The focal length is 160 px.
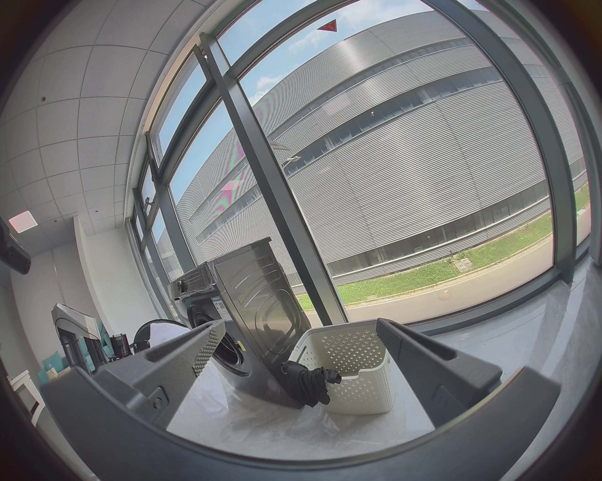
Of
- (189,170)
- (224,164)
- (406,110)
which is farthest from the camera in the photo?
(189,170)

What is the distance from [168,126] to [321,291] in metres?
2.45

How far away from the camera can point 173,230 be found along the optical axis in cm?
165.3

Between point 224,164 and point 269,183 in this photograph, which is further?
point 224,164

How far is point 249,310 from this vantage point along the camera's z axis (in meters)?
0.61

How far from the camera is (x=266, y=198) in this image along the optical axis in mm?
815

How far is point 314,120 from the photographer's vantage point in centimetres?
74.3

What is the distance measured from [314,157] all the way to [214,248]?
1127mm

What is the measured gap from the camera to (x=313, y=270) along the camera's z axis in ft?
2.78

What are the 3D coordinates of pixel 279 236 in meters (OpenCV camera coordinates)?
(-0.125, -0.022, 0.945)

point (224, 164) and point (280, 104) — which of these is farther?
point (224, 164)

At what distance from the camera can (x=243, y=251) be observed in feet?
2.31

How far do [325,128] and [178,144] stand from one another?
149.3 centimetres

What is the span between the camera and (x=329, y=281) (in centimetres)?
90.8

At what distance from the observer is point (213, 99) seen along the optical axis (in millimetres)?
928

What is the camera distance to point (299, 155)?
0.84 meters

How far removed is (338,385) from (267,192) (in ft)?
2.91

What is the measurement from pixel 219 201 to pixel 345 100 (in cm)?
110.2

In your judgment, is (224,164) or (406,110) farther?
(224,164)

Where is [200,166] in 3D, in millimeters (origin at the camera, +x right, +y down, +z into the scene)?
(-903, -662, 1253)

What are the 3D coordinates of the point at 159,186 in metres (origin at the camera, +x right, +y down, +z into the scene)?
(-1.792, -0.687, 1.612)

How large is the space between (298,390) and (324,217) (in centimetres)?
77.4

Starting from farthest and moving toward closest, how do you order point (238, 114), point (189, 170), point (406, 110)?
point (189, 170), point (238, 114), point (406, 110)
